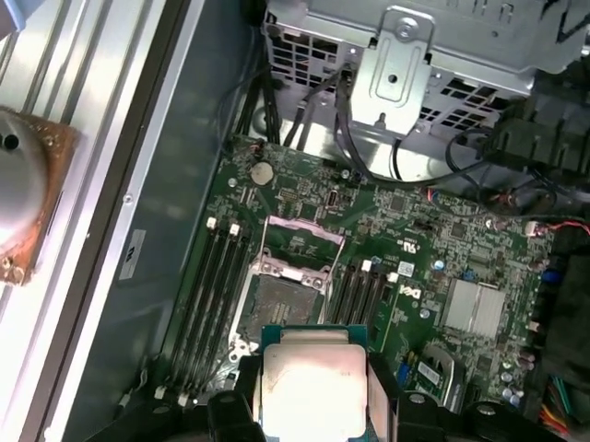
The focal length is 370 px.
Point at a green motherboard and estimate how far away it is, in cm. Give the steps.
Location: (445, 281)
Endpoints: (190, 257), (525, 339)
Apparent size = √((525 − 190)² + (339 − 257)²) = 345 px
Physical size ≈ 30.0 cm
Depth = focal length × physical size / apparent size = 370 × 30.0 / 345 = 32.2 cm
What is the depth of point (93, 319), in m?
0.171
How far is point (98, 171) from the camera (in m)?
0.348
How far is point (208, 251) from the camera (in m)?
0.320
